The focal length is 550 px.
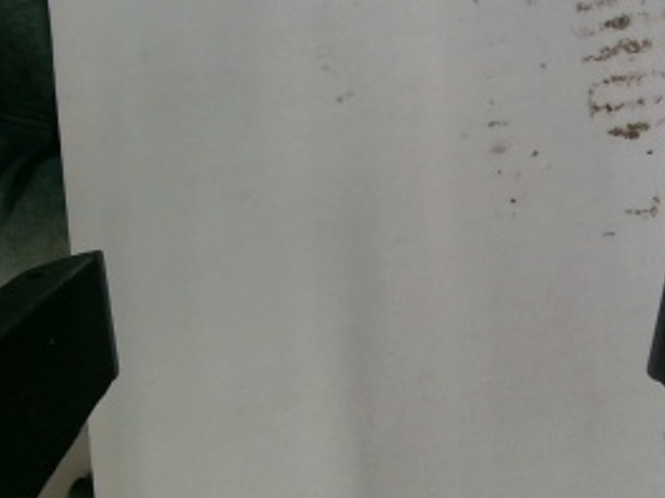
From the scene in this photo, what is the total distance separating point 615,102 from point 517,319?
9.8 centimetres

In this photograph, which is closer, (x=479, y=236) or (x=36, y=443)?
(x=36, y=443)

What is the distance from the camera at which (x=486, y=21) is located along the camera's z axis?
22.6 cm

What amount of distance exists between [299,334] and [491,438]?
0.089m

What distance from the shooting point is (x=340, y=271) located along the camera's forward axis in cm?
22.8

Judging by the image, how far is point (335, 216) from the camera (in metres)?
0.228

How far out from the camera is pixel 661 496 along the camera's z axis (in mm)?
224

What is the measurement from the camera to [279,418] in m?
0.229

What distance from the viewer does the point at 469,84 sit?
0.227m

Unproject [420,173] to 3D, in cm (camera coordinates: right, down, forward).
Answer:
(3.7, -3.2, 22.7)

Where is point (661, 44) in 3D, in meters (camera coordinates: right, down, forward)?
(0.136, -0.085, 0.224)

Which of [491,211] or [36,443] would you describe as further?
[491,211]

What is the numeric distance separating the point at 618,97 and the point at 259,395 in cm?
19.3

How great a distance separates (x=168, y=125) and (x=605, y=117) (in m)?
0.182

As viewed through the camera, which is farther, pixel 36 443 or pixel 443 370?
pixel 443 370

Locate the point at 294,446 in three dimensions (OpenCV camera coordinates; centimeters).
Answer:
(-1.6, 8.1, 22.8)

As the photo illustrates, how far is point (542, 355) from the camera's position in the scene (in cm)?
22.6

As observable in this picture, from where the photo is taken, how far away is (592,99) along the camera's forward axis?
22.5 centimetres

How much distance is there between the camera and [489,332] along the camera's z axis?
0.226 meters

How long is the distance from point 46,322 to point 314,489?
0.179m

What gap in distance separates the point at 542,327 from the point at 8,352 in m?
0.202
